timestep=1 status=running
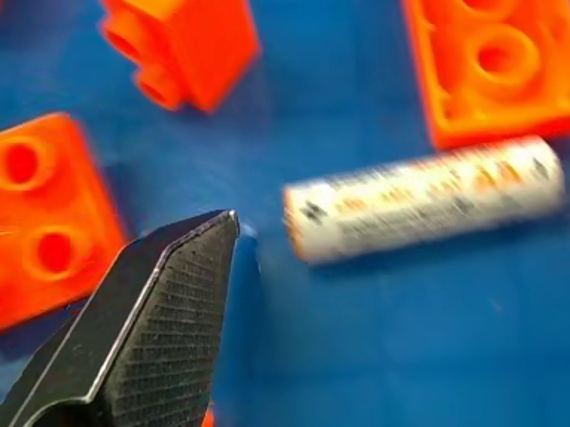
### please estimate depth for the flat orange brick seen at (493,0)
0.115 m

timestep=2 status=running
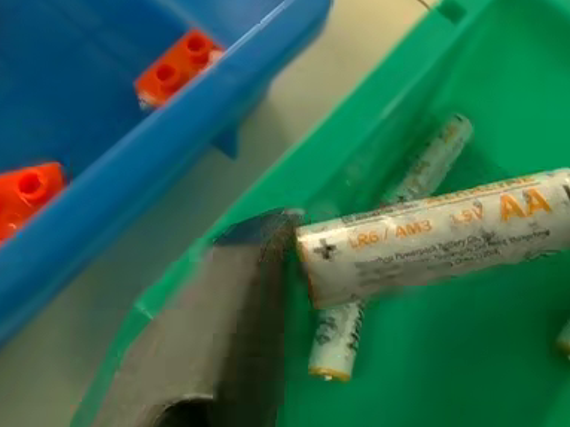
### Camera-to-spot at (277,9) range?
0.159 m

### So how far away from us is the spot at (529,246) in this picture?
0.093 m

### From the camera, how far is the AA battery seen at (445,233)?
0.093 m

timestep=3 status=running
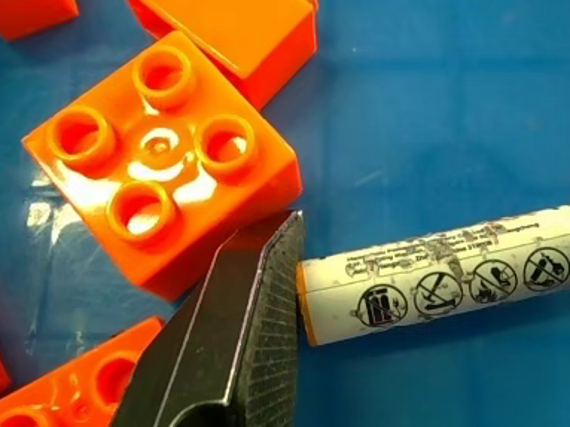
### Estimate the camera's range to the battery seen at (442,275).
0.095 m

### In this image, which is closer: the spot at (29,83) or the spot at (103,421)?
the spot at (103,421)

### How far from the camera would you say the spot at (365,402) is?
0.103 m

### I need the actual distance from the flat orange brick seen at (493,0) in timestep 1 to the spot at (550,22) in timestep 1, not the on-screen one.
0.012 m

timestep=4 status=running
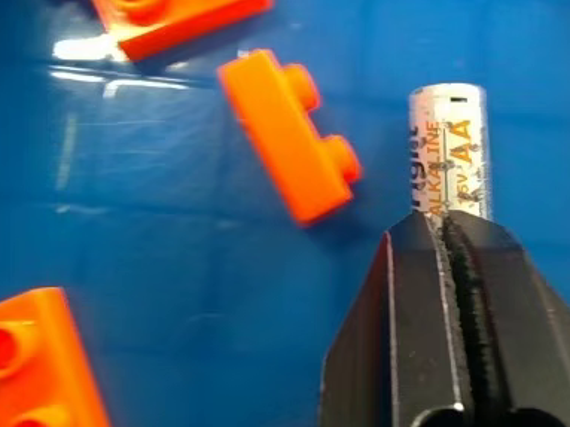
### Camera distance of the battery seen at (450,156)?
0.104 m

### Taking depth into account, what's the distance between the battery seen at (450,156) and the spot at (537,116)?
0.029 m

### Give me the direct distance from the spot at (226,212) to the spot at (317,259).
0.020 m

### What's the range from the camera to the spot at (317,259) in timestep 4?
0.116 m

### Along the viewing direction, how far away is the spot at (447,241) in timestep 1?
0.111 m

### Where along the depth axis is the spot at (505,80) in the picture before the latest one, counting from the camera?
0.117 m

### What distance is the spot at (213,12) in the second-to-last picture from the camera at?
0.108 m

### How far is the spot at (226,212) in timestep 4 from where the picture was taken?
0.117 m

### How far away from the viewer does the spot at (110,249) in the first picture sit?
0.105 m

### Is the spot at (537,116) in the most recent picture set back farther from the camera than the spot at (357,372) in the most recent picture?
yes

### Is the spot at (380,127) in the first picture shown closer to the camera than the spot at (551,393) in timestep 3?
no

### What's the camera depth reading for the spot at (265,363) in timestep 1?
0.107 m

